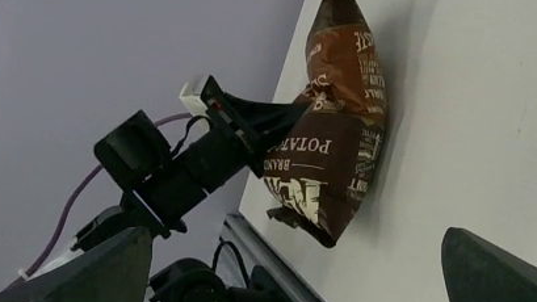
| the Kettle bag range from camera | 49.1 cm |
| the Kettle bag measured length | 21.5 cm |
